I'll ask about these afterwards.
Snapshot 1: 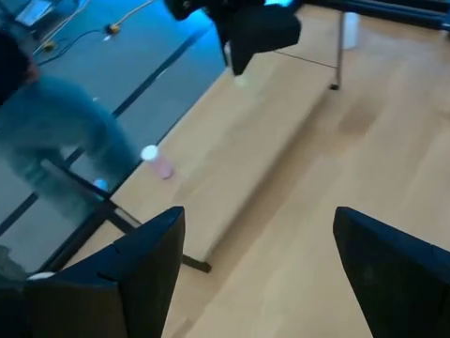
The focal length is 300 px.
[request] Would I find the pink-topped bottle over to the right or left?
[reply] left
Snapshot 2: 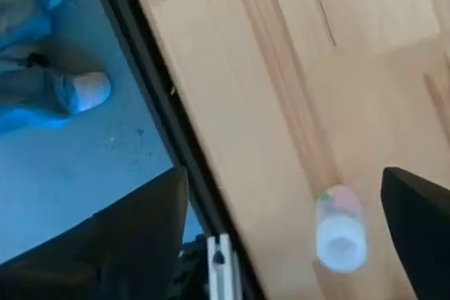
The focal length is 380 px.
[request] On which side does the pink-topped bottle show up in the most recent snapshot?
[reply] right
